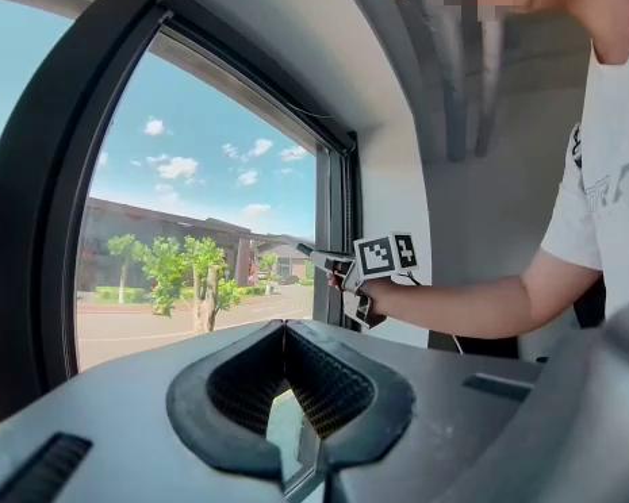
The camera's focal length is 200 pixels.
From where the picture was taken, the point at 284,96 is about 483 millimeters away.
Of the point at 221,196 and the point at 183,175, the more remote from the camera is the point at 221,196.
Measured in 3D, the distance from the point at 383,126 to the point at 221,196 is 768 millimeters.
